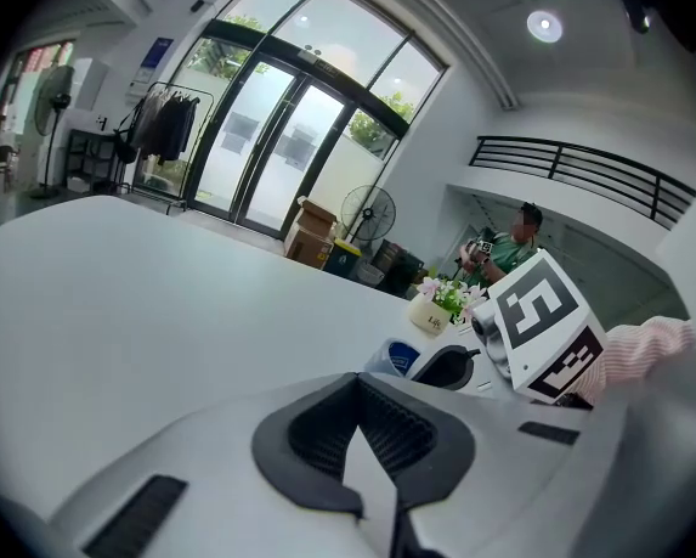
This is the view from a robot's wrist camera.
* **depth to the point at (197,210):** 2.13 metres
* **distance between the point at (309,145) and the point at (276,179):** 0.67 metres
* **distance camera to the point at (256,151):** 2.09 metres
* **the point at (351,291) z distance from camera:** 0.46 metres
* **dist the point at (256,151) to the point at (351,291):** 2.71 metres
